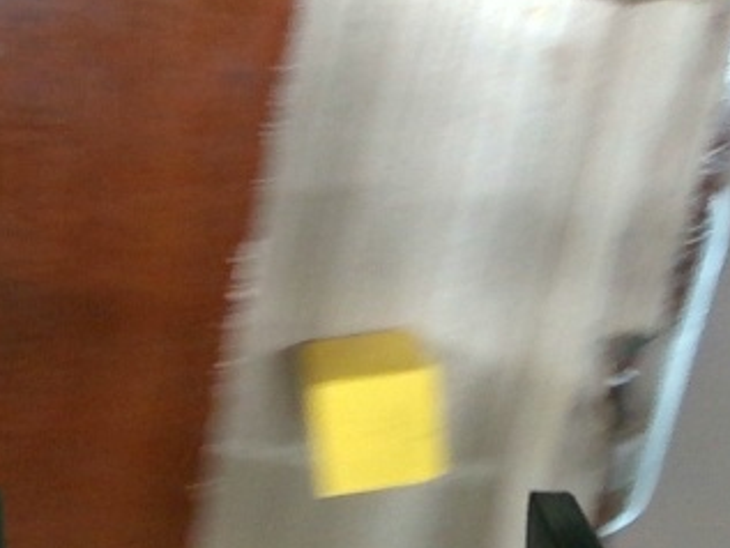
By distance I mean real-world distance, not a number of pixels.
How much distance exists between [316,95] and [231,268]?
4.35 inches

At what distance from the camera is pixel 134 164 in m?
0.283

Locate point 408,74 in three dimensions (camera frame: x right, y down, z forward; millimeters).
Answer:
(18, -85, 378)

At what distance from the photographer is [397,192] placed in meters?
0.391

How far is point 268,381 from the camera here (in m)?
0.408

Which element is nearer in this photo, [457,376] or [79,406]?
[79,406]

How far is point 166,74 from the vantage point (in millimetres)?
277

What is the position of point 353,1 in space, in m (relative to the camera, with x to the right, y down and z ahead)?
(-0.005, -0.114, 0.366)

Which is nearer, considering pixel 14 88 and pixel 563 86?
pixel 14 88

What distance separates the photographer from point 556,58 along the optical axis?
1.265 feet

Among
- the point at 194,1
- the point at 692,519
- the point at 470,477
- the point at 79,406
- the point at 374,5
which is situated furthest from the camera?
the point at 692,519

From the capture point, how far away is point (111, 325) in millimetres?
296

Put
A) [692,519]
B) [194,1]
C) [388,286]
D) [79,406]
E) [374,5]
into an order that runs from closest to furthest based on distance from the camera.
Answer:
[194,1] < [79,406] < [374,5] < [388,286] < [692,519]

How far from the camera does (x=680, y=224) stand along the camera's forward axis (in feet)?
1.129

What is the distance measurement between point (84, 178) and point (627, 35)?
236 millimetres

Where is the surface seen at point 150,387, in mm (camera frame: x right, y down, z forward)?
(-73, 38, 303)

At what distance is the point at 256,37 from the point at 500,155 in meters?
0.151

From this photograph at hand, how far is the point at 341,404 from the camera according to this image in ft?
1.180

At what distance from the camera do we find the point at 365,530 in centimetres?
43.4

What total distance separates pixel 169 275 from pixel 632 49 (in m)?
0.218

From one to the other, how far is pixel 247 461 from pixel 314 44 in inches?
7.55

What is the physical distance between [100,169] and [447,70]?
0.541ft
